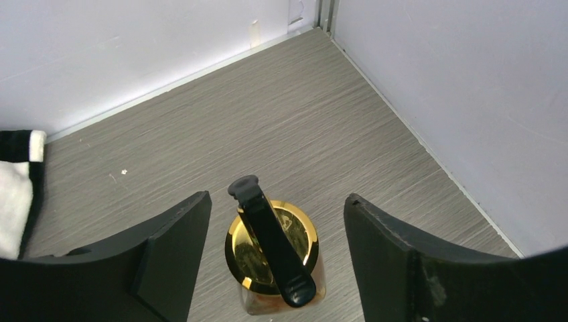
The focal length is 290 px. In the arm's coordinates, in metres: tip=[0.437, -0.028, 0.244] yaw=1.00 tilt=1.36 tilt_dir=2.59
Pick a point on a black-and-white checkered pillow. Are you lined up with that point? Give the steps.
Black-and-white checkered pillow: pixel (22, 143)
Where the gripper would land if it went straight down: (288, 267)
Gap right in the image ≈ -0.371 m
Gap up in the image ≈ 0.161 m
Image right, in the arm's axes = (cos(yaw), sin(yaw)) = (cos(1.00), sin(1.00)) = (0.540, 0.841)
Image up, in the arm's axes = (-sin(yaw), cos(yaw)) = (-0.841, 0.540)
Move = gap right × image right + gap up × image up = -0.371 × (0.540, 0.841) + 0.161 × (-0.841, 0.540) = (-0.336, -0.225) m
Goal = tip + move = (0.437, -0.028) + (-0.336, -0.225) = (0.101, -0.253) m
Length of the move = √((-0.336)² + (-0.225)²) = 0.404 m
Lined up (within 0.02 m)? 0.404 ≥ 0.02, so no
